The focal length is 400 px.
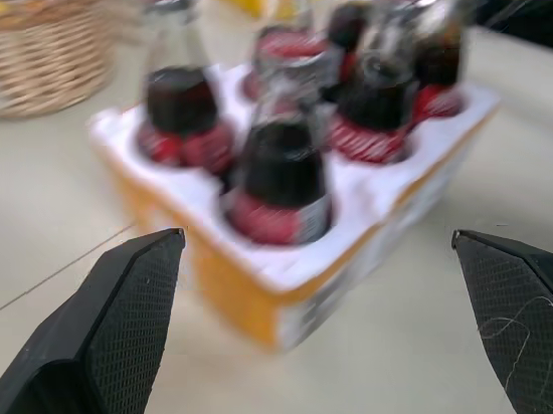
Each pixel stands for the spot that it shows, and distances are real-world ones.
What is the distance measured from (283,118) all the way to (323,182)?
0.041 metres

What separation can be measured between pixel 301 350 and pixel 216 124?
15.1 cm

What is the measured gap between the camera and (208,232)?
198 millimetres

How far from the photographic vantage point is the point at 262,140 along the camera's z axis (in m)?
0.178

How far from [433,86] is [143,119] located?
197mm

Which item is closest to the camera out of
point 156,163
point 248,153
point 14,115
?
point 248,153

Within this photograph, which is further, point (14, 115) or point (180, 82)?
point (14, 115)

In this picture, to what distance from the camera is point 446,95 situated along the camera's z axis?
0.920ft

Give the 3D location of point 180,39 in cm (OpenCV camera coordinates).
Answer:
(-5.0, -8.7, 20.7)

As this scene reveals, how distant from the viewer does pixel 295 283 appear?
0.588 feet

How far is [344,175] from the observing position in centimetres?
23.7

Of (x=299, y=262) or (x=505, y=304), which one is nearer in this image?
(x=505, y=304)

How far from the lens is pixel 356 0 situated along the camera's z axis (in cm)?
30.7

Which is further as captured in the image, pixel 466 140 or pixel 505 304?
pixel 466 140

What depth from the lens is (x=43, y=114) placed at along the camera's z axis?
0.427 m

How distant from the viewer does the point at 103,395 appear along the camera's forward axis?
6.1 centimetres

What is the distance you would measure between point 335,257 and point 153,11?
14.8cm

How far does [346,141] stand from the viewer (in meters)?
0.246

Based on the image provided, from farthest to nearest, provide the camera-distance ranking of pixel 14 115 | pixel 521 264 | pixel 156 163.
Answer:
pixel 14 115
pixel 156 163
pixel 521 264

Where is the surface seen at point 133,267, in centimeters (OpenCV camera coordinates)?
(-2.6, 1.1, 7.3)

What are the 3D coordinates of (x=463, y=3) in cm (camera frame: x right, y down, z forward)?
(12.0, -13.2, 25.4)

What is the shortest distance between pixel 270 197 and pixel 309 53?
0.065m

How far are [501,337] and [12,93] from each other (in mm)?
466
